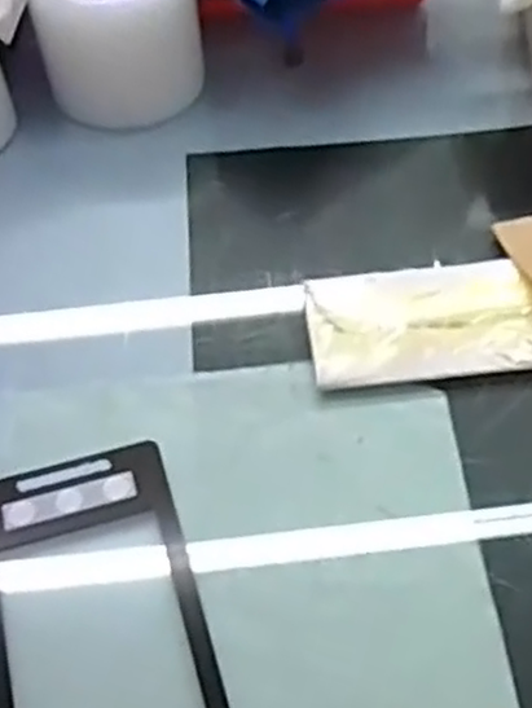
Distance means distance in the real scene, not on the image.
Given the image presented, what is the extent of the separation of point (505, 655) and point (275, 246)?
29.7cm

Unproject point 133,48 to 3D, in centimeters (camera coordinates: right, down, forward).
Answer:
(-9.2, -21.1, 66.5)

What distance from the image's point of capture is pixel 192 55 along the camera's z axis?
68.8cm

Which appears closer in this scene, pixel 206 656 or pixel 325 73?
pixel 206 656

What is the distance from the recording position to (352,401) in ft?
1.644

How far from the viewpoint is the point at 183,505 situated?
45.4 centimetres

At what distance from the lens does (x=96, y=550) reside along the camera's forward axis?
44.2 cm

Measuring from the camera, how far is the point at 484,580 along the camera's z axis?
0.424 metres

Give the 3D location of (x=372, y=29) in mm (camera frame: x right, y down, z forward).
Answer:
(84, -251, 736)

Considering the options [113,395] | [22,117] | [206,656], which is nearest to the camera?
[206,656]

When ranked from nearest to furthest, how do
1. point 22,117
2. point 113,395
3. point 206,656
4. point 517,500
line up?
1. point 206,656
2. point 517,500
3. point 113,395
4. point 22,117

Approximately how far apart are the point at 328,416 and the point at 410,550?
0.095 meters

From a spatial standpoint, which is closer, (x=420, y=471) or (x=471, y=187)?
(x=420, y=471)

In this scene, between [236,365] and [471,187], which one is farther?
[471,187]

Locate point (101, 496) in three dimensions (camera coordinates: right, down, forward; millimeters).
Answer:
(-84, 74, 464)

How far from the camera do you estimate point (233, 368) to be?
522 mm

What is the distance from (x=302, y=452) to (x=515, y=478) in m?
0.112

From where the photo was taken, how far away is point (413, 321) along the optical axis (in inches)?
20.56

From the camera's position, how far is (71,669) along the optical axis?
40.3 centimetres

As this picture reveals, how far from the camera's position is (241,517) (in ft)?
1.487

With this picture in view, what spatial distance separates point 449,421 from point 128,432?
17.3 centimetres

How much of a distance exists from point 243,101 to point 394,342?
0.288m

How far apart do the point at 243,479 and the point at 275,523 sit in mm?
29
